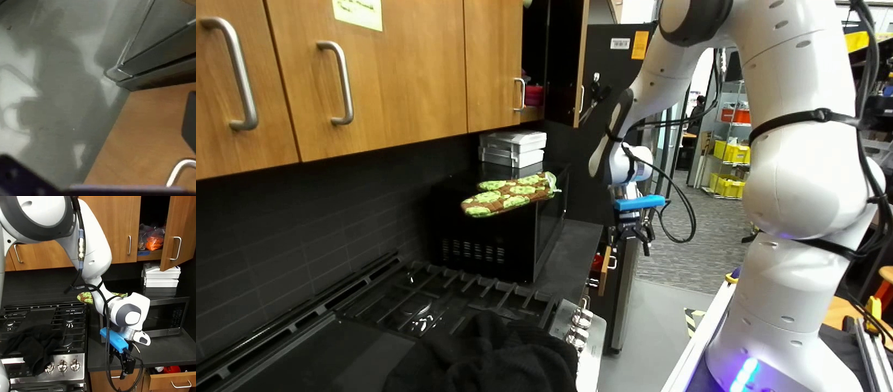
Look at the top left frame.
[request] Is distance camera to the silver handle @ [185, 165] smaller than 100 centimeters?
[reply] yes
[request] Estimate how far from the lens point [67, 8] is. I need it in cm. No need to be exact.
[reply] 123 centimeters or so.
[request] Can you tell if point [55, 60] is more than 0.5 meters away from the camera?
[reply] yes
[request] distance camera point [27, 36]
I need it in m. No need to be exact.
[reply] Roughly 1.21 meters.
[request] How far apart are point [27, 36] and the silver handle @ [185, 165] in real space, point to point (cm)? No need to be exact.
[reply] Roughly 89 centimeters in a straight line.
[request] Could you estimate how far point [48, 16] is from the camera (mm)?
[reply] 1221 millimeters or so.
